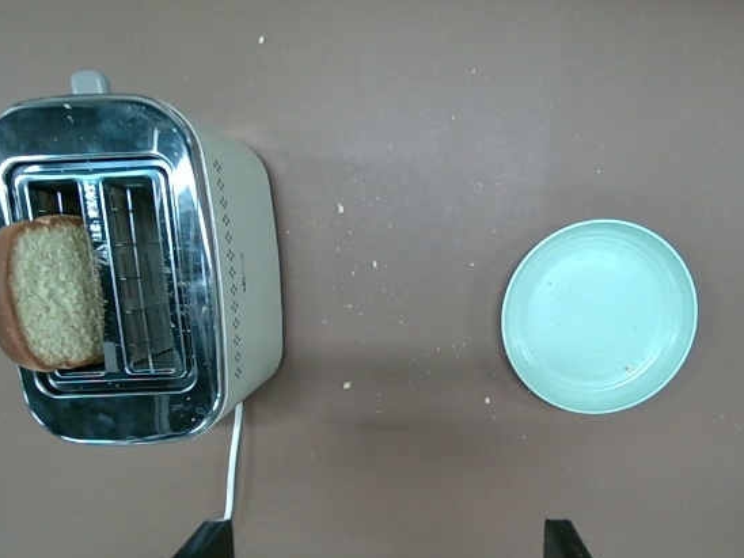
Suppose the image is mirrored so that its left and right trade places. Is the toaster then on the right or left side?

right

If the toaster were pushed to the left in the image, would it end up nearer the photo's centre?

no

